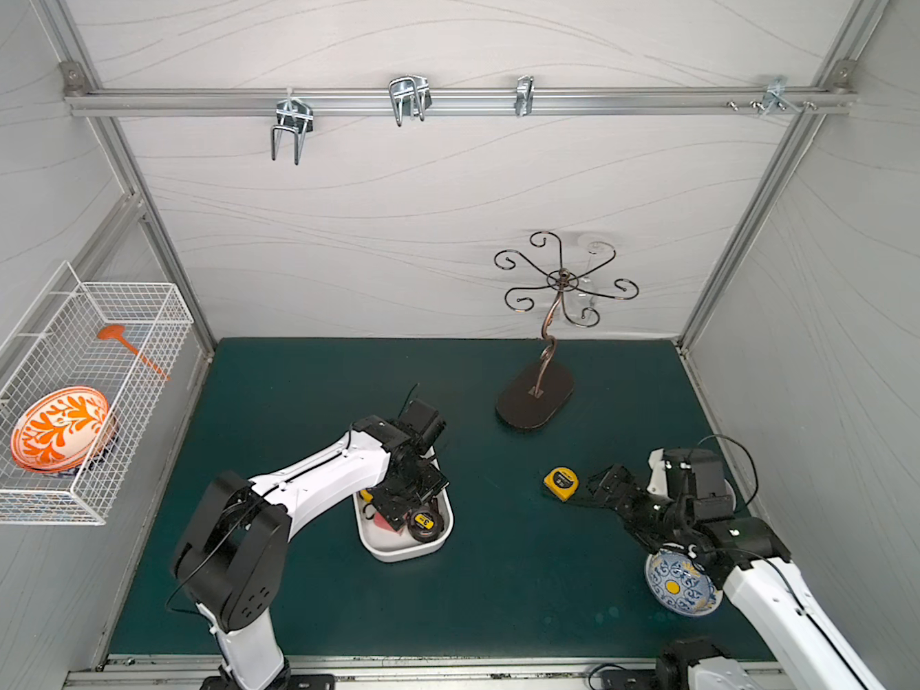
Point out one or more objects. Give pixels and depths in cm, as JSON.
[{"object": "large yellow tape measure", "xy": [561, 481], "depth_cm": 96.9}, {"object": "orange patterned plate", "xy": [62, 425], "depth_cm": 65.0}, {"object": "white wire basket", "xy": [46, 430], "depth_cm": 64.0}, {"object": "aluminium top rail", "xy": [281, 105], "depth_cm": 79.7}, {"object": "metal loop hook", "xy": [410, 94], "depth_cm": 78.2}, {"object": "orange spatula", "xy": [109, 331], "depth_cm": 79.8}]
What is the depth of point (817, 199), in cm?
87.2
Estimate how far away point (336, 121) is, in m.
0.870
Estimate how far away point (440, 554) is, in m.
0.887
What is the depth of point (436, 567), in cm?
88.8
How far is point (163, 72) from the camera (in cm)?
80.6
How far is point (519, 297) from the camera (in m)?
0.848
